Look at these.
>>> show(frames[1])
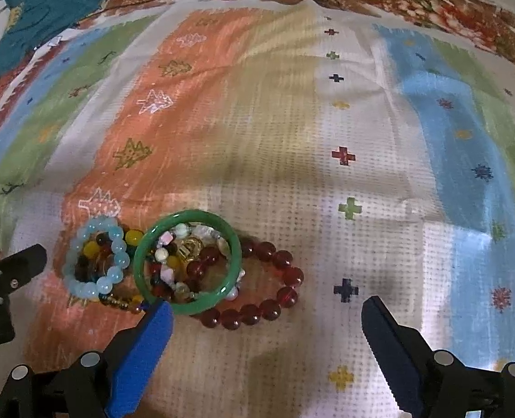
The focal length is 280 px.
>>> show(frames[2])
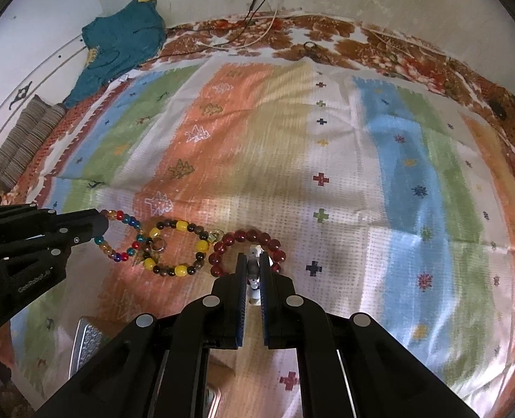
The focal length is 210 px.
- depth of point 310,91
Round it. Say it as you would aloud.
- Thirty-four centimetres.
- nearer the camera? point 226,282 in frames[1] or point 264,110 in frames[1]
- Point 226,282 in frames[1].
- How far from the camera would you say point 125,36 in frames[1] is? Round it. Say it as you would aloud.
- Thirty-seven centimetres.
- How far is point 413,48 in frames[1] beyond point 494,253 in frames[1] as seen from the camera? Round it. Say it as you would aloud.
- Sixteen centimetres.
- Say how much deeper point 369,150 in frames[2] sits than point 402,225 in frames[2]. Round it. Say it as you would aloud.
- Six centimetres.
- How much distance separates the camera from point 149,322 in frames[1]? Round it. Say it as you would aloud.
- Nine centimetres.
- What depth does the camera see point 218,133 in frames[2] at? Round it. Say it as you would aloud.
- Thirty-one centimetres.
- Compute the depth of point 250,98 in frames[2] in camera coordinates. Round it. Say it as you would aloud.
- Thirty-five centimetres.
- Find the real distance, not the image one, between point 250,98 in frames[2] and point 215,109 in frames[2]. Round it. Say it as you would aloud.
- Seven centimetres.
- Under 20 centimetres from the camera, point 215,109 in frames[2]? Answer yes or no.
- No.
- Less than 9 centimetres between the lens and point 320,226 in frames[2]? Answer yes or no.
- No.
